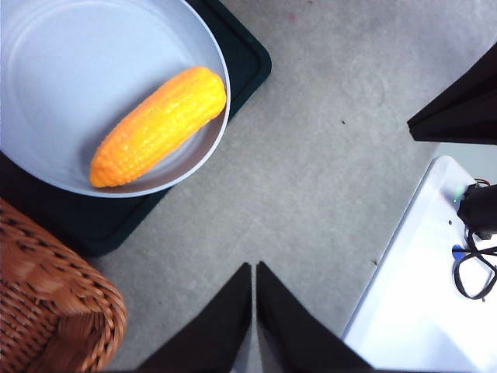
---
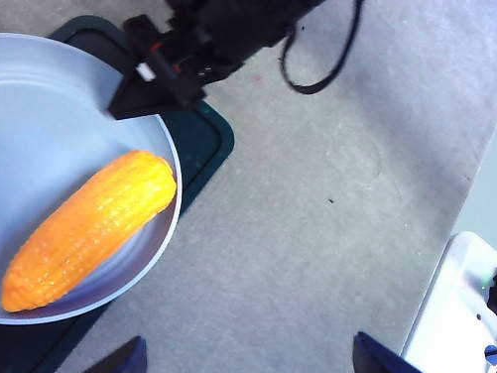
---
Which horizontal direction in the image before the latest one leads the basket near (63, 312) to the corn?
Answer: right
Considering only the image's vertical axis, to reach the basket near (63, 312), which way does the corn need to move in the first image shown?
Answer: down
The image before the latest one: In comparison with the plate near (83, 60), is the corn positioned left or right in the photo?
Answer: right
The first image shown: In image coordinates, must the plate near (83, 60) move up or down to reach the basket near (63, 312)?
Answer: down
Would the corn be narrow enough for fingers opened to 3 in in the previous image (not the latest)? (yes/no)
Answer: Yes.
